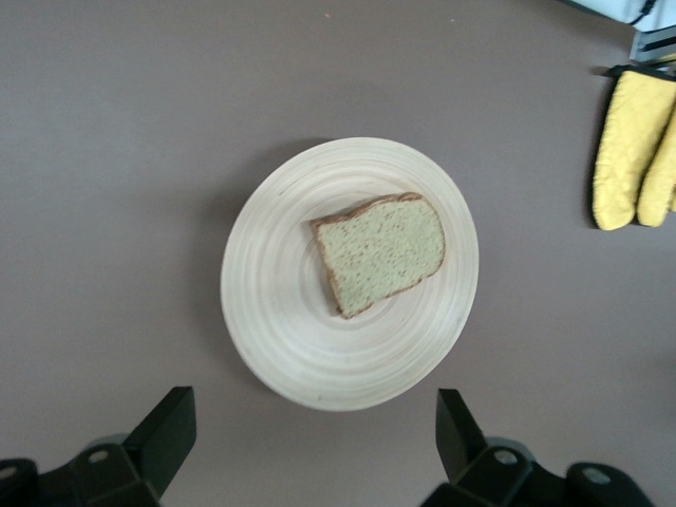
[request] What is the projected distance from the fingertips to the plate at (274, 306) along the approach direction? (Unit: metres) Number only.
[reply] 0.271
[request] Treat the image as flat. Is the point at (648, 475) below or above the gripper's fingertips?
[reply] Below
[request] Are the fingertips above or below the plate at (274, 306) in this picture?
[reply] Below
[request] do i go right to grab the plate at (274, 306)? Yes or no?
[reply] No
